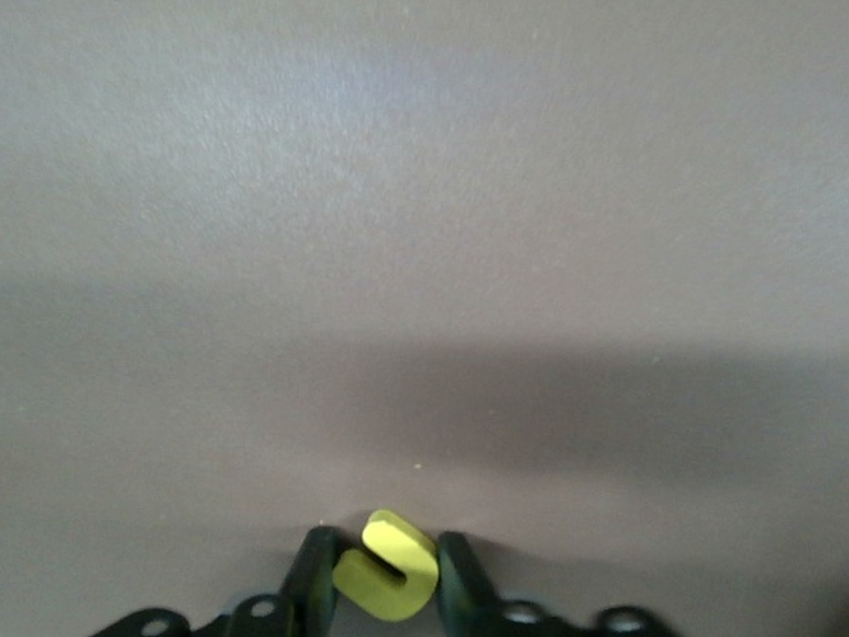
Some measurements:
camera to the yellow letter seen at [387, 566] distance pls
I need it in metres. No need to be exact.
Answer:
0.16 metres.
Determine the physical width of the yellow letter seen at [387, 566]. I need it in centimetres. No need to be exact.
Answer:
2 centimetres.
